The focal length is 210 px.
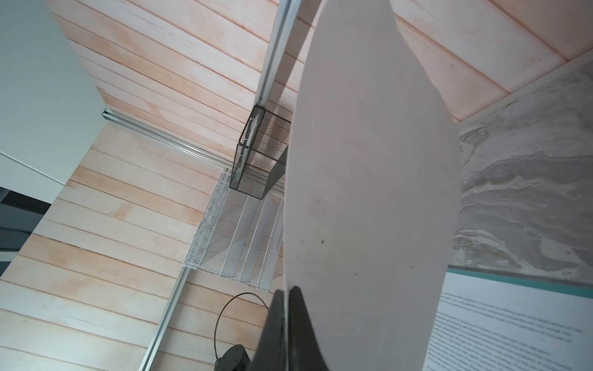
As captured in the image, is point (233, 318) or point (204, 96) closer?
point (204, 96)

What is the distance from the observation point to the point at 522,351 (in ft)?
0.732

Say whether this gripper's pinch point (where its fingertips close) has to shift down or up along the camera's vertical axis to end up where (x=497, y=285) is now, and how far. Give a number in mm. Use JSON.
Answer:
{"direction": "down", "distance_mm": 71}

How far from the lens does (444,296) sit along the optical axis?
312mm

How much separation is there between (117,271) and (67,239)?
183 mm

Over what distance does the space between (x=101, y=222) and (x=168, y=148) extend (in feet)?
1.096

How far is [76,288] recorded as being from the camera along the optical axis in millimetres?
658

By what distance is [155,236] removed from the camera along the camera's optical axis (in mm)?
763

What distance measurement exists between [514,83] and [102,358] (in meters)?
1.177

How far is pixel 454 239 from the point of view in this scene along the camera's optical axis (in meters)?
0.329

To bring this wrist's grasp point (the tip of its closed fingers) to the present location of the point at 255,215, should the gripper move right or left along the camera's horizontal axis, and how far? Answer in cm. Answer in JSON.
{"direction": "left", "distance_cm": 10.4}

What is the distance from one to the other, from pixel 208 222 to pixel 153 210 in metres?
0.225

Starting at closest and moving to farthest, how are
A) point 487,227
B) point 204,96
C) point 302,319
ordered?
point 302,319 → point 487,227 → point 204,96

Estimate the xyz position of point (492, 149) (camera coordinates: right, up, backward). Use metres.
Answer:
(0.330, 0.048, -0.324)

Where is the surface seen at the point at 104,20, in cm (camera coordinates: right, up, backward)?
(-41.2, 35.3, -48.0)

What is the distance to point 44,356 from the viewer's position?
0.597m

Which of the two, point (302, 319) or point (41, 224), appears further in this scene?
point (41, 224)

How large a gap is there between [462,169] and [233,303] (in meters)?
0.797

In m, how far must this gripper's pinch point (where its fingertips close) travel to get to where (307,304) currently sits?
0.014

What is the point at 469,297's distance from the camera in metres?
0.282

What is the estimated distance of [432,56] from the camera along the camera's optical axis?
343mm

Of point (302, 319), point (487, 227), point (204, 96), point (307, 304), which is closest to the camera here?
point (302, 319)

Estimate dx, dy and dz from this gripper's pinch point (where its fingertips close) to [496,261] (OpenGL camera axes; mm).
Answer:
(282, -46, -176)

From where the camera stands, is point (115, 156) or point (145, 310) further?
point (115, 156)

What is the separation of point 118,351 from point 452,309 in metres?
0.901

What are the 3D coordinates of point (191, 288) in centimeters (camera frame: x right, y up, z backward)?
(-33.3, -36.6, -76.1)

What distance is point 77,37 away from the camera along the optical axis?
54.5 cm
